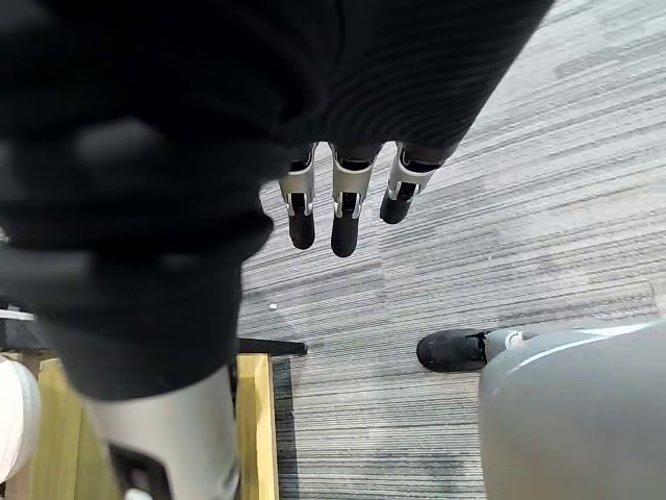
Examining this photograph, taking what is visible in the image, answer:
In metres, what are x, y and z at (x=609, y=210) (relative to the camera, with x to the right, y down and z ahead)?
(0.436, -0.078, 0.479)

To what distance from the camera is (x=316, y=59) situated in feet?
0.157

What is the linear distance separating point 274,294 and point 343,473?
36.8cm

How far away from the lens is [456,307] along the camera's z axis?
1.762 feet

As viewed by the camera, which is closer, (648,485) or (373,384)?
(648,485)

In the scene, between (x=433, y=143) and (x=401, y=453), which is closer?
(x=433, y=143)

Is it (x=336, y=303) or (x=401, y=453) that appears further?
(x=336, y=303)

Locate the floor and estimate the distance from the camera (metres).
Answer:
(540, 198), 0.523 metres

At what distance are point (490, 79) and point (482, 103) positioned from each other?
1.2cm

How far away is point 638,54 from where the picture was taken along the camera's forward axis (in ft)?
1.666

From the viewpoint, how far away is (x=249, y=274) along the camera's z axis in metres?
0.753

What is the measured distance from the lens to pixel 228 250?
0.051m

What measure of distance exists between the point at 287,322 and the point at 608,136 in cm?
65.4

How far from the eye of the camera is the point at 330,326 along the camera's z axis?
629mm

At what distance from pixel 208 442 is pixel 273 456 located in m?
0.551

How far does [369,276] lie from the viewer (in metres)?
0.617

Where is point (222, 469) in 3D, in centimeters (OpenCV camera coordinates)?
(-2.1, 4.3, 6.6)

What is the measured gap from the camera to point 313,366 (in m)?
0.625
